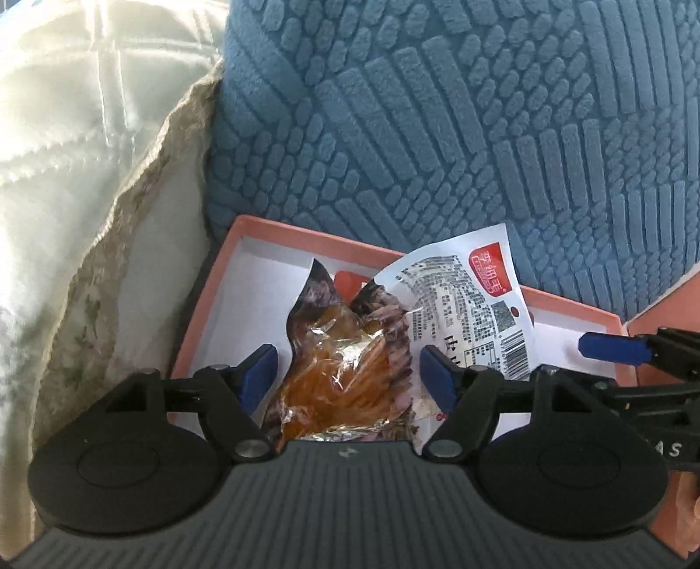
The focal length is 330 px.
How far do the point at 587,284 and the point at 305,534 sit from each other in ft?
0.711

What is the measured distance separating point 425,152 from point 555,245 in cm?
9.5

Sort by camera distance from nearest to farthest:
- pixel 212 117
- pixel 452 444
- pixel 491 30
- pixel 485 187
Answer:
pixel 452 444 → pixel 491 30 → pixel 212 117 → pixel 485 187

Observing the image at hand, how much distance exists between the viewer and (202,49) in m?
0.089

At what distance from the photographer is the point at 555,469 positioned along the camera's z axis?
5.0 centimetres

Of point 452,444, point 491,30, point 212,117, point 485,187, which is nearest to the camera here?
point 452,444

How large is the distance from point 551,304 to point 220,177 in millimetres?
194

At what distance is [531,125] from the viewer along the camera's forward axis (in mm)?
117

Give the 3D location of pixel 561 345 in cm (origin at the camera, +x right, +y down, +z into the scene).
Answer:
(13.1, 3.6, 17.6)

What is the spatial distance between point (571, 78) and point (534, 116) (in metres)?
0.027

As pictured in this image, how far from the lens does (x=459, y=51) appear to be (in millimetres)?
98

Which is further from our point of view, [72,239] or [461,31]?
[461,31]

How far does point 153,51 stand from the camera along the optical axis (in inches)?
2.76

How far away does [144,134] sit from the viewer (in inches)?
3.46

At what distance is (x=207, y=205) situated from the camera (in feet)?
0.474

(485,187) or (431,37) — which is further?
(485,187)

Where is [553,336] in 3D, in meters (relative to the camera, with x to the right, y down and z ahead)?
(0.125, 0.030, 0.177)

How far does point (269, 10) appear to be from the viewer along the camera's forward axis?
84 millimetres

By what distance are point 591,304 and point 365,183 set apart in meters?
0.176

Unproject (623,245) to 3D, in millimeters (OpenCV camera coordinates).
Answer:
(170, -27, 154)

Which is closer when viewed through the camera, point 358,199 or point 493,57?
point 493,57

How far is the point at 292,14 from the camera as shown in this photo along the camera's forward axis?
88 mm

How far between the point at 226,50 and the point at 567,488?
0.160 metres
